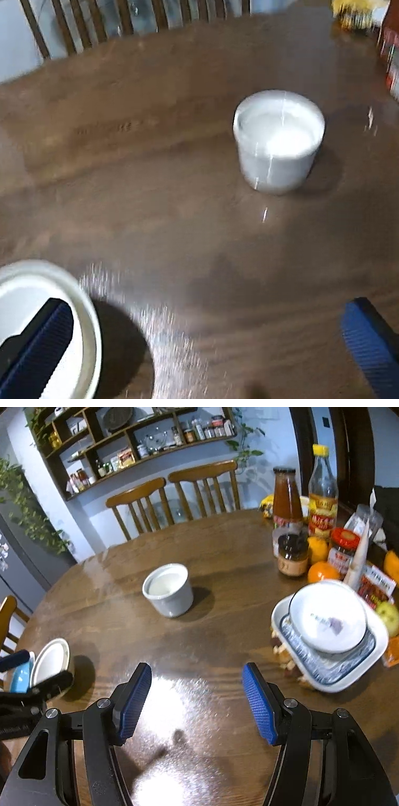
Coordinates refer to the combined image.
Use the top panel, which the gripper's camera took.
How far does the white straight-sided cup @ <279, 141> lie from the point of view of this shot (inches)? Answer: About 12.8 inches from the camera.
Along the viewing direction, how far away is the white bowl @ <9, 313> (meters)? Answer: Somewhere near 0.238 meters.
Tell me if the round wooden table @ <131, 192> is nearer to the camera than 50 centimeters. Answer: yes
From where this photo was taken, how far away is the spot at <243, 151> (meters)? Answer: Maybe 0.293 meters.
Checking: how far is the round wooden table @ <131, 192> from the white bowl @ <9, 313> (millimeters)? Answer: About 178 millimeters apart.
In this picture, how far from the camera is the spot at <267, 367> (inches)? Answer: 8.9 inches.
